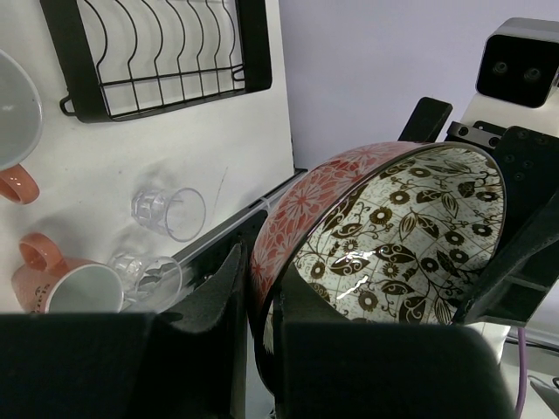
<question>Suppose the dish rack at (138, 58) gets flicked horizontally so it leaves the picture as soon as possible. Does it go right or left?</question>
<answer>left</answer>
<question>Looking at this photo's reflection in a mirror, which side of the picture is the mug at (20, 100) on, right or left?</question>
<answer>right</answer>
<question>Is the part of the patterned bowl at (389, 229) lost if only the right half of the frame is kept?</question>
<answer>no</answer>
<question>Suppose another picture is butted against this photo's right edge. Is the patterned bowl at (389, 229) nearer that shared border than the opposite edge?</question>
<answer>yes</answer>
<question>If the camera panned right, would the mug's distance from the centre of the view grow?</question>
<answer>yes</answer>
